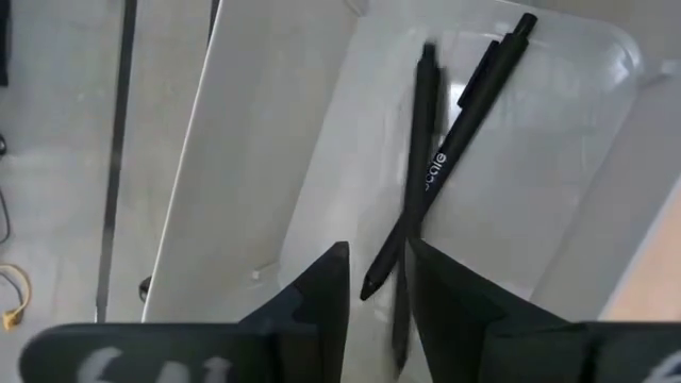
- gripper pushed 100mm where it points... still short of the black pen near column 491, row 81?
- No.
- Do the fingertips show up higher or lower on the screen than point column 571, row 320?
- The fingertips are higher in the photo.
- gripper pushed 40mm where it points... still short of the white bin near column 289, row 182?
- Yes.
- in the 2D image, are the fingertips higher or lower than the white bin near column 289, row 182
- The fingertips are lower in the 2D image.
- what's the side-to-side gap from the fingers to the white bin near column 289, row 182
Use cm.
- 3.9cm left, roughly.
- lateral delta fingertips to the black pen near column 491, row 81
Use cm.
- About 5.3cm right.
